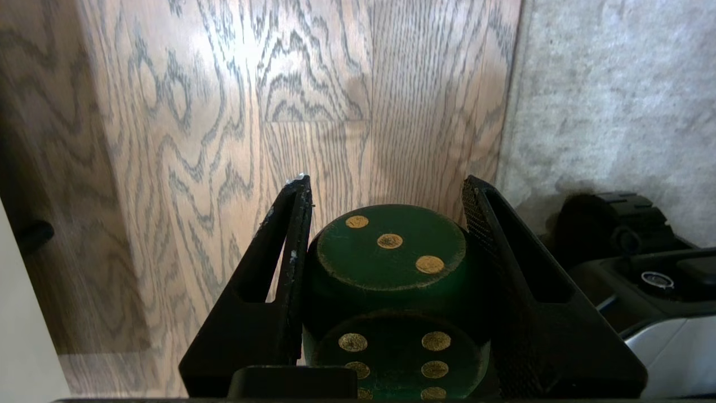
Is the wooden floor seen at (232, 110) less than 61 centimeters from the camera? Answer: yes
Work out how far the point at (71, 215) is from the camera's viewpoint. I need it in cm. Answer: 46.3 centimeters
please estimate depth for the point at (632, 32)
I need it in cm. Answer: 42.7 centimeters
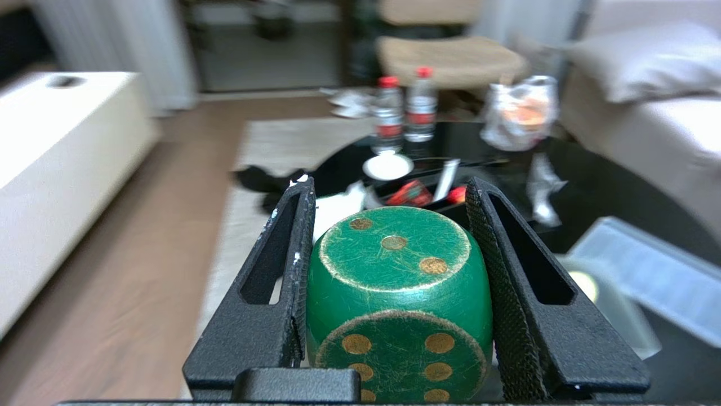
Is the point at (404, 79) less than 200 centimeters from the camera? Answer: yes
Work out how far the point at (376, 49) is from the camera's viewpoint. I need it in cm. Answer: 229.9 centimeters
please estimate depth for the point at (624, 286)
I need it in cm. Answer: 68.2 centimeters
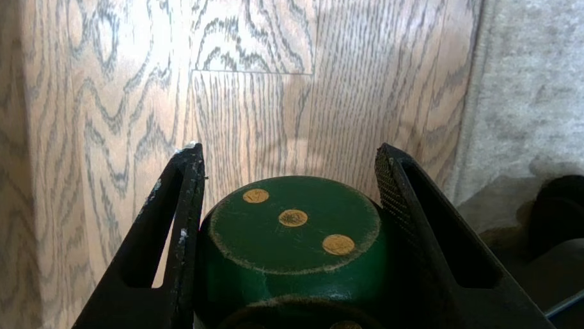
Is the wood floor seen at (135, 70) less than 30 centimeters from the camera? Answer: no
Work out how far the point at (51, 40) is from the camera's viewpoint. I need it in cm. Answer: 41.9 centimeters
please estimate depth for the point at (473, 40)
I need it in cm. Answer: 45.8 centimeters
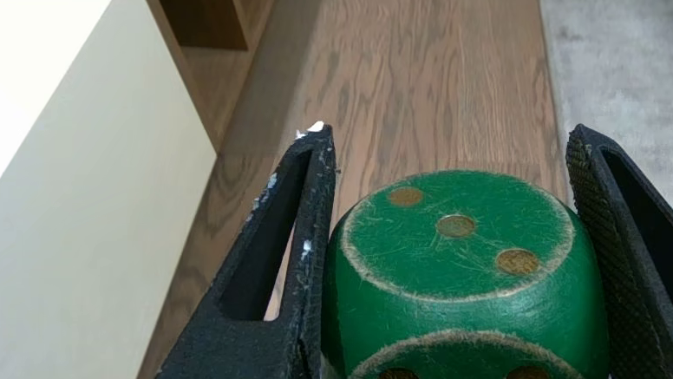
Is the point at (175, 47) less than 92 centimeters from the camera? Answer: yes
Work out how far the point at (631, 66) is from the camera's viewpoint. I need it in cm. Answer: 94.1 centimeters
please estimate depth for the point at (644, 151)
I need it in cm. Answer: 83.8 centimeters
